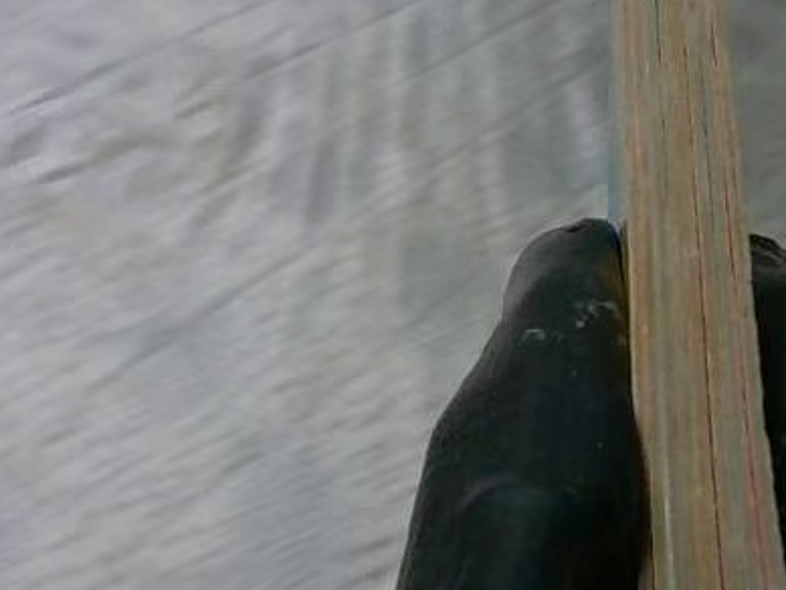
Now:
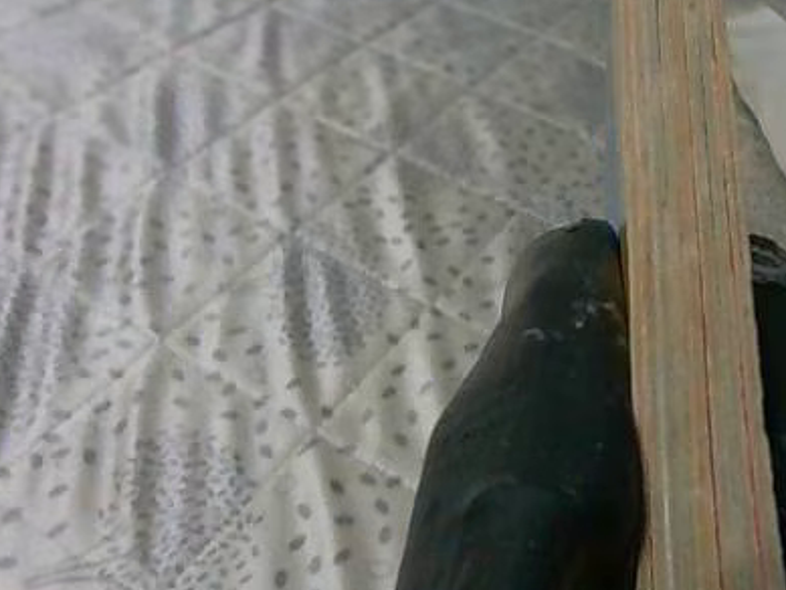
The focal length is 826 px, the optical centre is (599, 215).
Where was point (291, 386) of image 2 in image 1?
[510, 214]
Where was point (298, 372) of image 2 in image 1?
[514, 206]
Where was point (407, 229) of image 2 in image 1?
[595, 123]
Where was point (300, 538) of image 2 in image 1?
hidden
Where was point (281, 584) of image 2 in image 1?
hidden
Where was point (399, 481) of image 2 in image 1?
hidden
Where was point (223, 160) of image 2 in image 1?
[461, 70]
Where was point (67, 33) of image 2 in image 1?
out of view
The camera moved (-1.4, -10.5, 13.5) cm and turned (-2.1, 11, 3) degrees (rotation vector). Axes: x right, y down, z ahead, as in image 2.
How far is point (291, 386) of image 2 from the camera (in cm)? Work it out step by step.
Match in image 1: (510, 214)
Lens distortion: small
With the camera's turn undone = (510, 214) rotated by (2.1, -11, -3) degrees = (343, 192)
Disparity in y = 192 − 386 = -194 px
Pixels from centre = 192 − 215 = -23 px
Depth = (focal length × move down − pixels from centre × move ahead) / disparity = (826 × (-10.5) − (-23) × 13.5) / (-194) = (-8673 − (-310.5)) / (-194) = -8362.5 / (-194) = 43.1 cm
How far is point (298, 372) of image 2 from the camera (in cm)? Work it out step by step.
Match in image 1: (514, 206)
Lens distortion: small
With the camera's turn undone = (514, 206) rotated by (2.1, -11, -3) degrees = (347, 184)
Disparity in y = 184 − 372 = -188 px
Pixels from centre = 184 − 215 = -31 px
Depth = (focal length × move down − pixels from centre × move ahead) / disparity = (826 × (-10.5) − (-31) × 13.5) / (-188) = (-8673 − (-418.5)) / (-188) = -8254.5 / (-188) = 43.9 cm
